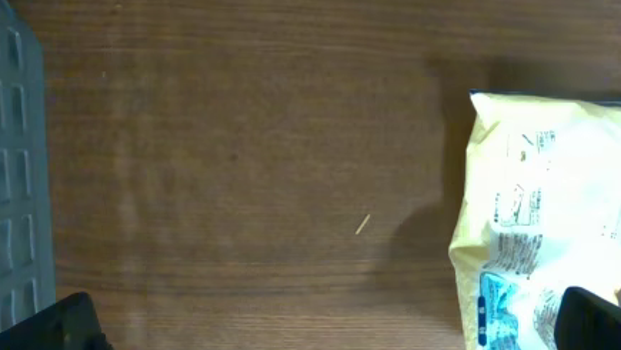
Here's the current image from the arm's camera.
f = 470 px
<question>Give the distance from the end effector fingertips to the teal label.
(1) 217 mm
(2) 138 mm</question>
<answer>(1)</answer>
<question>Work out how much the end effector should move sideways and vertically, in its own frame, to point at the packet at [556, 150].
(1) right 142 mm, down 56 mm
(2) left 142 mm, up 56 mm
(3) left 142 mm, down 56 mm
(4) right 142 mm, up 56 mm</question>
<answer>(1)</answer>
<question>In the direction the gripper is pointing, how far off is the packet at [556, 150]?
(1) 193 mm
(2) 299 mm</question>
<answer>(1)</answer>
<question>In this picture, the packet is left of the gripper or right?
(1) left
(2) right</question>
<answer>(2)</answer>
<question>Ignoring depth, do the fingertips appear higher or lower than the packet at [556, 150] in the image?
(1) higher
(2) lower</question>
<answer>(2)</answer>
